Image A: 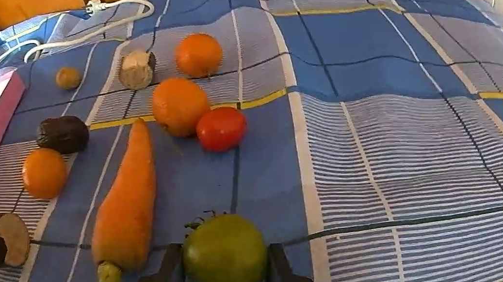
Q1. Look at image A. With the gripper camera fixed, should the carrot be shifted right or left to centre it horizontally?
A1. right

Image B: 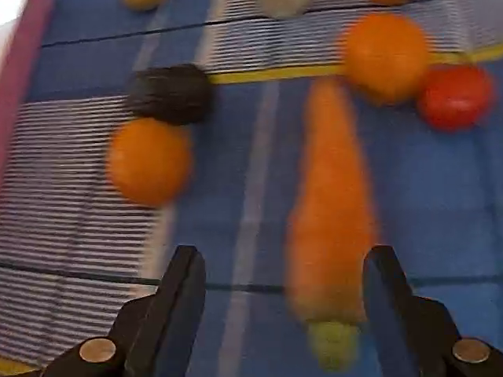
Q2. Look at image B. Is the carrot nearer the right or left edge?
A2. right

